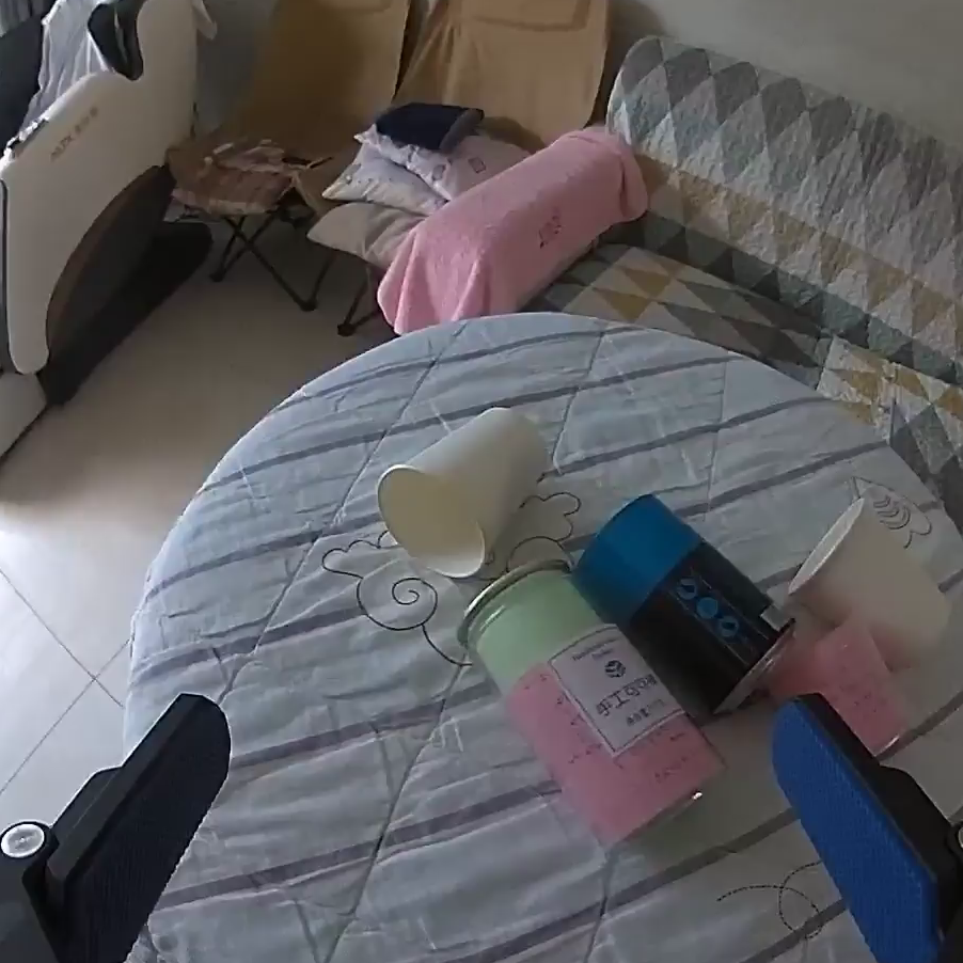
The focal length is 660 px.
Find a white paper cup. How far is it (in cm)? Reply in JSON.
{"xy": [454, 498], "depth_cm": 33.1}
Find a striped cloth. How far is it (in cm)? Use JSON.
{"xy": [389, 898], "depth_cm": 26.2}
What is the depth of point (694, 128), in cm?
112.5
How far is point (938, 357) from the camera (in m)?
1.08
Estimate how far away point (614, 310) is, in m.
1.12
